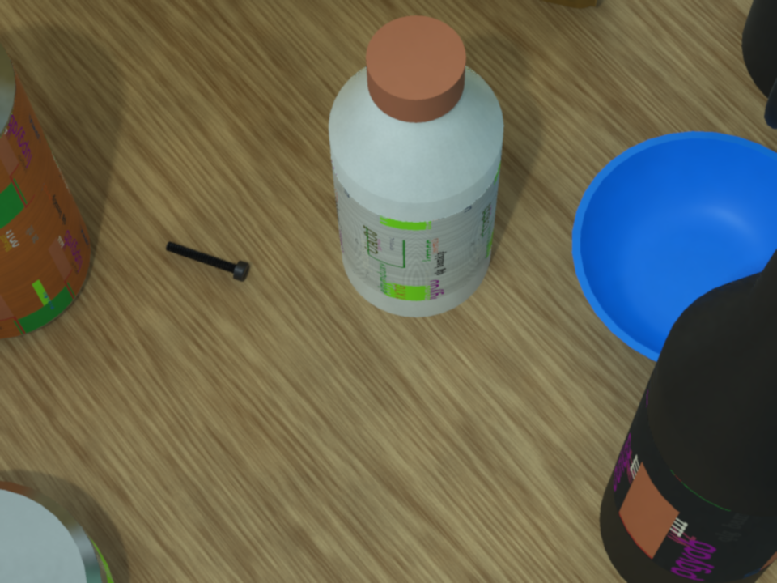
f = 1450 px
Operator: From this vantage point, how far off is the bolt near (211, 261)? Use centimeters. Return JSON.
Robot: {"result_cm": 54.5}
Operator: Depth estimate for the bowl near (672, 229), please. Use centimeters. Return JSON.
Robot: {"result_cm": 54.9}
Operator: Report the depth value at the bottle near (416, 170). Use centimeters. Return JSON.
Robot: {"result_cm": 45.1}
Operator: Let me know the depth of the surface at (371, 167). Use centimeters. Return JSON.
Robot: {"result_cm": 45.5}
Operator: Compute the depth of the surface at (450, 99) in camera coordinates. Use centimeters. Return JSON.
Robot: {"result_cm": 43.5}
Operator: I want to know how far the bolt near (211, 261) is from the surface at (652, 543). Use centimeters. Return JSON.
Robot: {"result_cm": 19.9}
